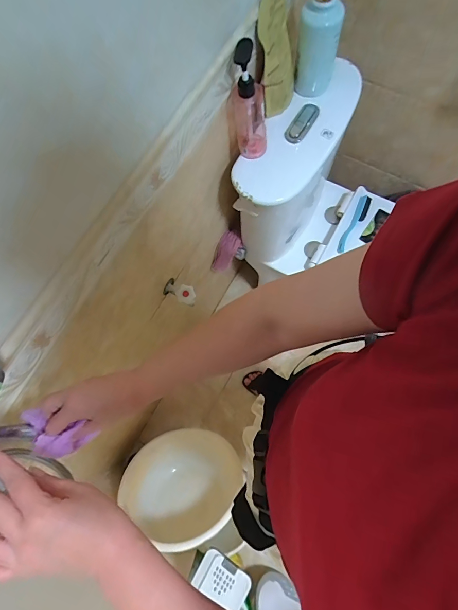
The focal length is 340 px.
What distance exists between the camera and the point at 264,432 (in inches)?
16.83

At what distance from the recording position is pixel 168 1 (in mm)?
496

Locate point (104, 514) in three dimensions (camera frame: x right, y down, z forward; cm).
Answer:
(-11.3, 19.1, 30.5)

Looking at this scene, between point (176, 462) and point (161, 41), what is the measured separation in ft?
3.450

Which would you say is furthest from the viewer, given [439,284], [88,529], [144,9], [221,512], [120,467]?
[120,467]

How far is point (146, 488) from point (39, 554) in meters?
0.812

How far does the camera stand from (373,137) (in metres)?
1.102

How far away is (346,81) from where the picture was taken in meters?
0.685

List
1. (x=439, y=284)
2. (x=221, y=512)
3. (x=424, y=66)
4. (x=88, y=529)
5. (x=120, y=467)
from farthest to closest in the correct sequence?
(x=120, y=467) > (x=221, y=512) > (x=424, y=66) > (x=88, y=529) > (x=439, y=284)

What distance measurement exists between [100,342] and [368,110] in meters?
0.987

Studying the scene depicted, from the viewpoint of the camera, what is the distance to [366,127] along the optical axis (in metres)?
1.060

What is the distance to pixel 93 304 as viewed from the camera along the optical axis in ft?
1.862

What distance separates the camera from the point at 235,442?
1.272 metres

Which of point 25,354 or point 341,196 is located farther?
point 341,196

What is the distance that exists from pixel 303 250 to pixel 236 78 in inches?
22.12

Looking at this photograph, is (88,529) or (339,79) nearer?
(88,529)

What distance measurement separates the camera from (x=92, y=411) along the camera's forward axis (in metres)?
0.408

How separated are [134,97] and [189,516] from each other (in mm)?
1091

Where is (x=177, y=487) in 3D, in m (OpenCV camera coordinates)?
(-0.158, 0.559, 1.027)

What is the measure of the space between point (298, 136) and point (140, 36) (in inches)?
13.24

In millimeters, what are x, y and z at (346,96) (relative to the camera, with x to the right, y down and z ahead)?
(247, -438, 706)

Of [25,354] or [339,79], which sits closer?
[25,354]

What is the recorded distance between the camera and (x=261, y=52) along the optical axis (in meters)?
0.571
